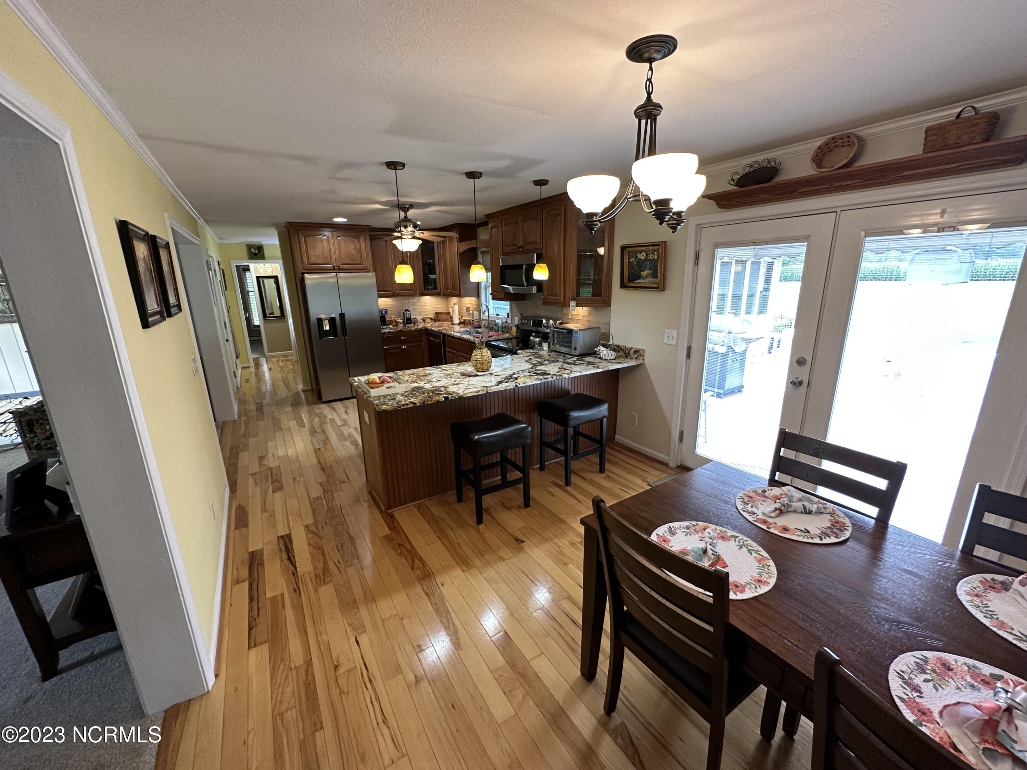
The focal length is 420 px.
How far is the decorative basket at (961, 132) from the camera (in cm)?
194.8
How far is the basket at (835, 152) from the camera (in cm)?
236.9
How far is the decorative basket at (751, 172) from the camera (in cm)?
271.5
